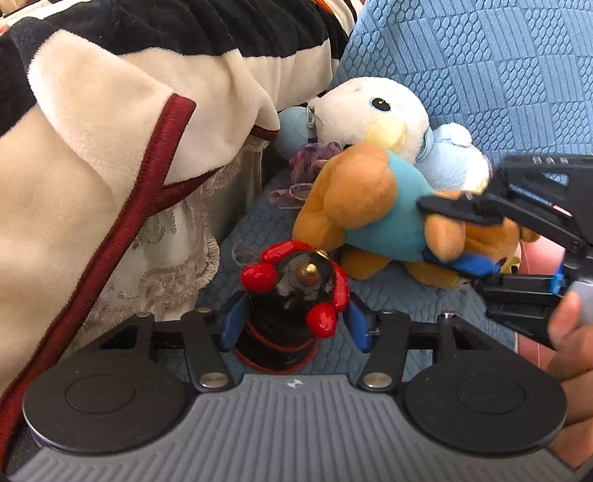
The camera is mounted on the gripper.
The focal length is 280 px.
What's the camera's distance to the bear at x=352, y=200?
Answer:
Approximately 0.171 meters.
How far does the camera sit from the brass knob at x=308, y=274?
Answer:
Roughly 0.128 meters from the viewpoint.
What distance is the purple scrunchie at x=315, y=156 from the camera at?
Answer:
Close to 0.252 meters.
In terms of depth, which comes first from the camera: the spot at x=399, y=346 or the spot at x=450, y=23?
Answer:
The spot at x=399, y=346 sits closer.
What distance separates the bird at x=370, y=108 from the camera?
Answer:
It's roughly 0.245 meters from the lens.
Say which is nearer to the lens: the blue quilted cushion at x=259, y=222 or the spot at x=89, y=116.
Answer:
The spot at x=89, y=116 is in front.
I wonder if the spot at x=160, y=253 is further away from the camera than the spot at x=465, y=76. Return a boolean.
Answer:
False
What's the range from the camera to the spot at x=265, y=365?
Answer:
Estimated at 0.136 meters.
